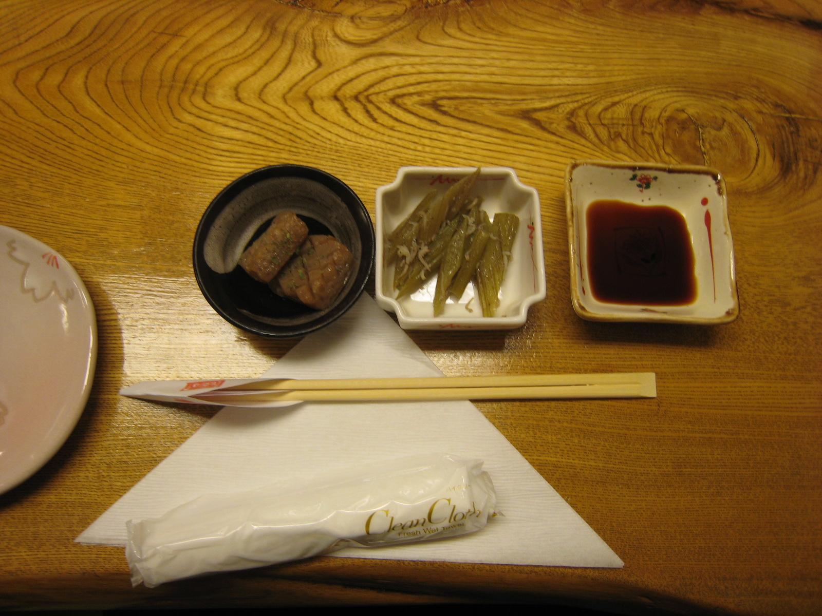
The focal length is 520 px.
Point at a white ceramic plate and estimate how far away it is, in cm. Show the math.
Pixel: (649, 192)
Edges: (569, 166), (738, 302)
Size in the image = sqrt((738 - 569)**2 + (302 - 166)**2) = 217 px
Real size ~ 9.7 cm
Depth = focal length * real size / size in the image = 520 * 9.7 / 217 = 23.2 cm
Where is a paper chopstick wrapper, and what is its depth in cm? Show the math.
Pixel: (201, 392)
Edges: (120, 390), (293, 402)
Size in the image = sqrt((293 - 120)**2 + (402 - 390)**2) = 173 px
Real size ~ 7.0 cm
Depth = focal length * real size / size in the image = 520 * 7.0 / 173 = 21.0 cm
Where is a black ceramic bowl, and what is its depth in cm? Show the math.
Pixel: (253, 220)
Edges: (209, 301), (350, 189)
Size in the image = sqrt((350 - 209)**2 + (301 - 189)**2) = 180 px
Real size ~ 7.5 cm
Depth = focal length * real size / size in the image = 520 * 7.5 / 180 = 21.7 cm
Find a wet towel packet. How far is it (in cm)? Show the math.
Pixel: (313, 520)
Edges: (126, 553), (491, 487)
Size in the image = sqrt((491 - 126)**2 + (553 - 487)**2) = 371 px
Real size ~ 14.1 cm
Depth = focal length * real size / size in the image = 520 * 14.1 / 371 = 19.8 cm
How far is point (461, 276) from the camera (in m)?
0.23
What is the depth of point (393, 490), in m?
0.20
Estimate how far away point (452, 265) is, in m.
0.23
